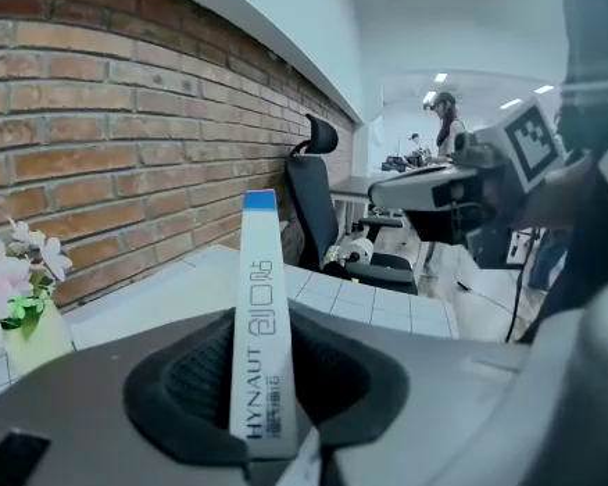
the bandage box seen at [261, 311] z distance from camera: 9.1 centimetres
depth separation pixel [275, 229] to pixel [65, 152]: 6.9 centimetres
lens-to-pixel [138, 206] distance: 35.1 centimetres
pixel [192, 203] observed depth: 49.0 centimetres
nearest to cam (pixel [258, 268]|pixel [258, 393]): Pixel [258, 393]
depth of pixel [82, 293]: 26.9 centimetres
